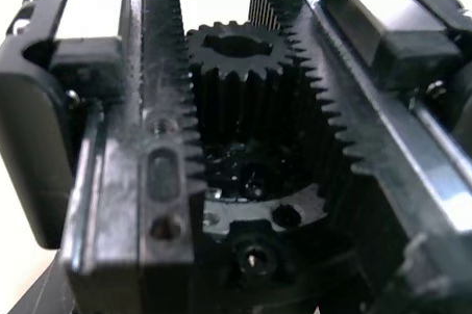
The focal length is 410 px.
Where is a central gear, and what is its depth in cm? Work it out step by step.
Pixel: (241, 63)
Opposite edges: (237, 24), (251, 138)
Size in the image = √((251 - 237)² + (138 - 24)²) = 115 px
Physical size ≈ 1.9 cm
Depth = focal length · physical size / size in the image = 410 · 1.9 / 115 = 6.8 cm
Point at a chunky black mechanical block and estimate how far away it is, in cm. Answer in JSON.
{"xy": [227, 180], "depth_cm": 6.6}
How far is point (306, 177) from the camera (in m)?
0.063
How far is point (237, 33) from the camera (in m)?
0.067
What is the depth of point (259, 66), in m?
0.061
